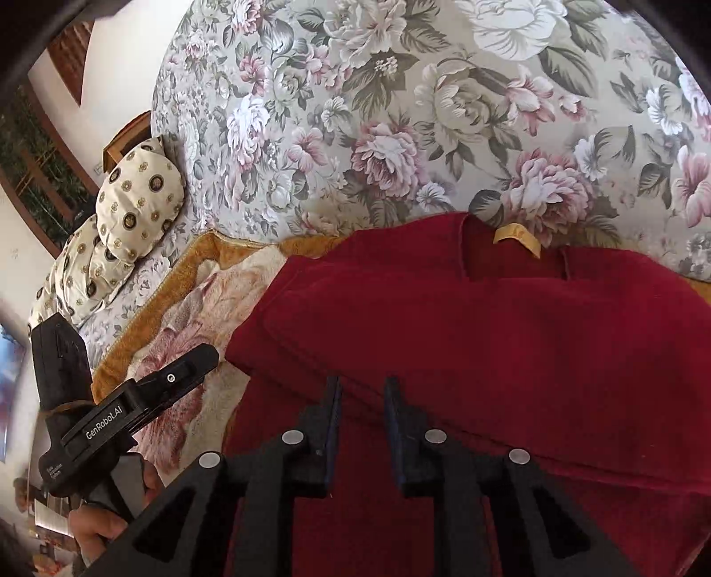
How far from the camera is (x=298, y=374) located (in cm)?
19.0

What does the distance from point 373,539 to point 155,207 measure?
64.2cm

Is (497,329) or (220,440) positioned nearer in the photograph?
(497,329)

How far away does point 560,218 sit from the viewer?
0.173 metres

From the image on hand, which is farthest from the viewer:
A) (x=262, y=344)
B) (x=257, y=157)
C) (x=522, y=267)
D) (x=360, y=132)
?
(x=257, y=157)

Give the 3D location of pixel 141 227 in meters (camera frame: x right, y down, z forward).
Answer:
(-0.452, -0.184, 0.420)

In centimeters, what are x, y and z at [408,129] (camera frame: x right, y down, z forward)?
(4.5, -16.8, 20.3)

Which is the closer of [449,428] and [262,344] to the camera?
[449,428]

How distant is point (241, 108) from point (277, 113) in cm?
9.4

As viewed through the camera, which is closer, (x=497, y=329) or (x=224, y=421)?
(x=497, y=329)

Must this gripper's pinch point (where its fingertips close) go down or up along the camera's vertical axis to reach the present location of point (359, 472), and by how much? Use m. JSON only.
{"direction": "down", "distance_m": 0.055}

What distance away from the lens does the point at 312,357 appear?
18.9 cm

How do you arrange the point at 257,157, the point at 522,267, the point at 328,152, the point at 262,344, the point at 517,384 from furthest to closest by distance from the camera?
the point at 257,157
the point at 328,152
the point at 262,344
the point at 522,267
the point at 517,384

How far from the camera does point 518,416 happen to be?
0.360ft

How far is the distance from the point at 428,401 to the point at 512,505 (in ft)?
0.303

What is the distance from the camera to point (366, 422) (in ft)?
0.518

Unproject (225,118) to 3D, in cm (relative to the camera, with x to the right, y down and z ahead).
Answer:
(-22.4, -33.1, 33.3)

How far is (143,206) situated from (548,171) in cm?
65.1

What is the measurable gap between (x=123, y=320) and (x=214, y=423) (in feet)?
1.360

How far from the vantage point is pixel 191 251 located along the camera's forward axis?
1.611 feet

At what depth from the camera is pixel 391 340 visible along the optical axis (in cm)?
18.3

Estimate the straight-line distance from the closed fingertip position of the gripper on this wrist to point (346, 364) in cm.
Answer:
5.2

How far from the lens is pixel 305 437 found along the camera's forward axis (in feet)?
0.257

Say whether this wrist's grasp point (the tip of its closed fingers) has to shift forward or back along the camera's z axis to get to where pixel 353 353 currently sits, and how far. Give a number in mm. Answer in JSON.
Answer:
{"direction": "forward", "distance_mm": 57}

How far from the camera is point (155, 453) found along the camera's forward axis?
0.227 metres

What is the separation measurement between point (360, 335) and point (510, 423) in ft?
0.384

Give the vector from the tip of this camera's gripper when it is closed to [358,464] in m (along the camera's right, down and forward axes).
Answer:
(-0.001, 0.051, 0.015)
